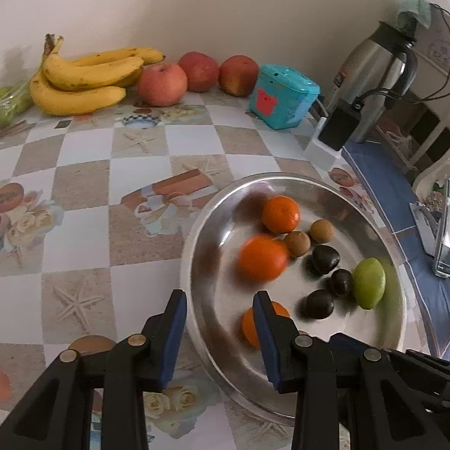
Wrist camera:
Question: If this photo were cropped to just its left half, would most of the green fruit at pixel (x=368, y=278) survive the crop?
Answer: No

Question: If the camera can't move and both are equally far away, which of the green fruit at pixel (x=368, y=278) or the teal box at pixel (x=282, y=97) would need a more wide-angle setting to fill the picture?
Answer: The teal box

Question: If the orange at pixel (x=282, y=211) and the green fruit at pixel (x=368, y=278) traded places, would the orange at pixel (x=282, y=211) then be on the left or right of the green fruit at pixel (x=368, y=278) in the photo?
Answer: Right

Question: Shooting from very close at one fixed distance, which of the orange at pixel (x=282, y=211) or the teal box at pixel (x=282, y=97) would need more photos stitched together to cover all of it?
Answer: The teal box

